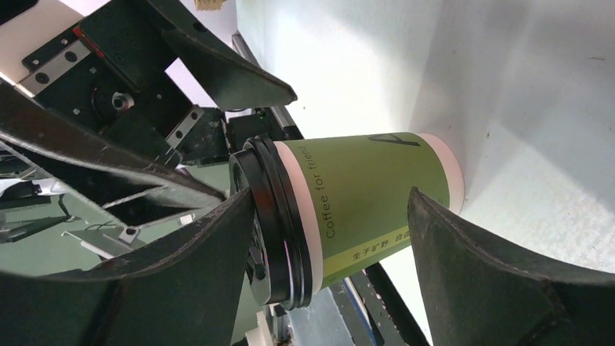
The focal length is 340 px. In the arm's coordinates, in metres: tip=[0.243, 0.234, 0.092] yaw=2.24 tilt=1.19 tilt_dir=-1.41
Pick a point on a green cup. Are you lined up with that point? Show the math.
Green cup: pixel (331, 184)
Going straight down, the gripper lands at: (331, 196)
Error right in the image ≈ -0.003 m
Error up in the image ≈ 0.005 m
Image right, in the arm's axes = (cos(yaw), sin(yaw)) = (cos(2.24), sin(2.24)) = (-0.620, 0.784)
Image up, in the arm's axes = (-sin(yaw), cos(yaw)) = (-0.784, -0.620)
Move = error right × image right + error up × image up = -0.003 × (-0.620, 0.784) + 0.005 × (-0.784, -0.620) = (-0.002, -0.005) m
Goal = tip + move = (0.243, 0.234) + (-0.002, -0.005) = (0.241, 0.229) m
Length of the move = √((-0.002)² + (-0.005)²) = 0.005 m
Lined up (within 0.02 m)? 0.005 < 0.02, so yes
